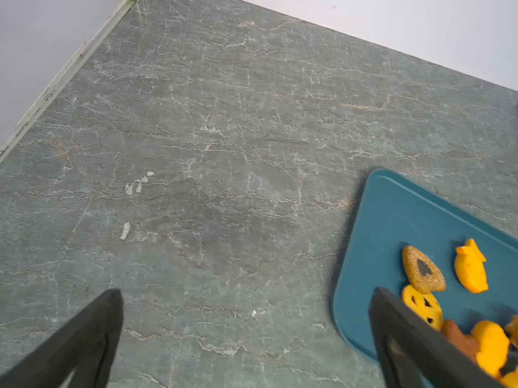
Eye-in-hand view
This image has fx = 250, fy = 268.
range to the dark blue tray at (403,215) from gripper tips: 0.317 meters
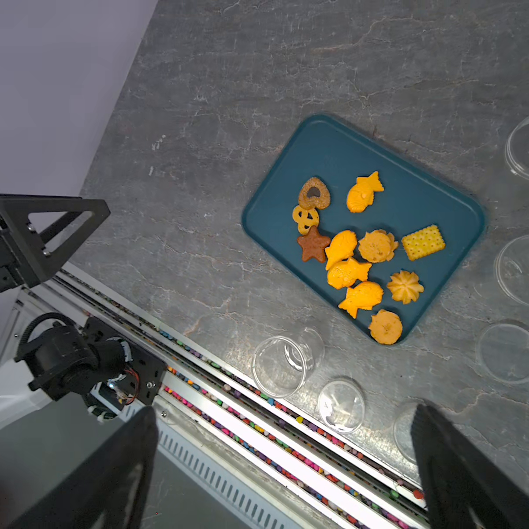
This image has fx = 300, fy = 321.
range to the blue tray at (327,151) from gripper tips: 0.442 meters
